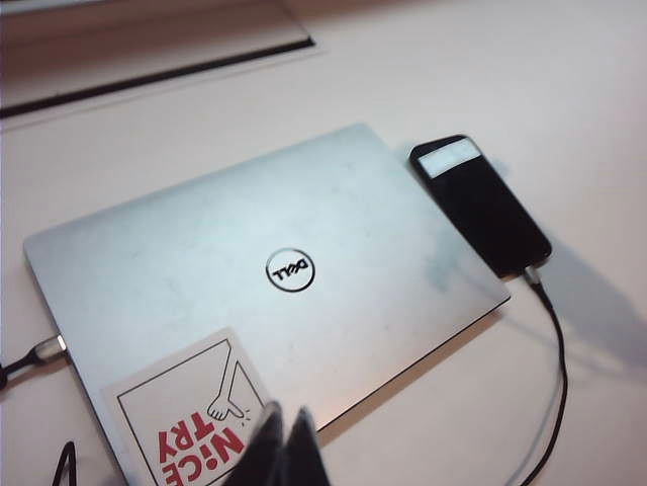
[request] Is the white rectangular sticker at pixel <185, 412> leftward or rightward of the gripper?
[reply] left
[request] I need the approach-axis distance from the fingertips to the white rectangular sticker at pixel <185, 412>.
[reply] around 14.2cm
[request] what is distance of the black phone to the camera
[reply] around 46.7cm
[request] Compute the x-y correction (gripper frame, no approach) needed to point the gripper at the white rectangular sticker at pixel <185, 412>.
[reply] left: 8.7cm, down: 16.0cm
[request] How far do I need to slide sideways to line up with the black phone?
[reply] right: 14.2cm
